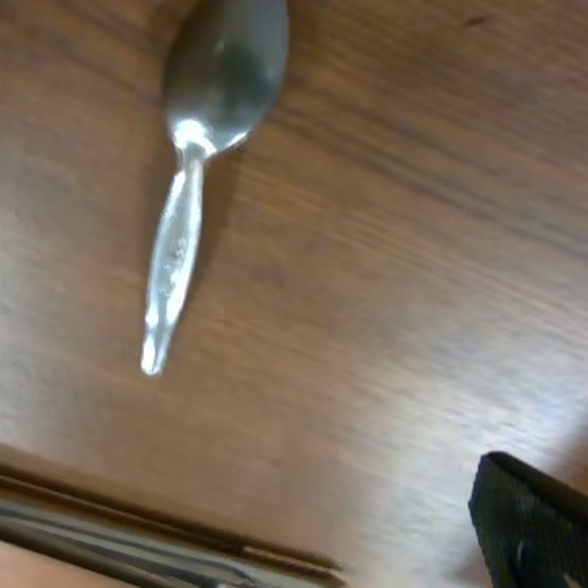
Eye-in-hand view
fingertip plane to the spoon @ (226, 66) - 6.5 cm
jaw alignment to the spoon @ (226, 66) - 0.1 cm to the right and 6.6 cm up
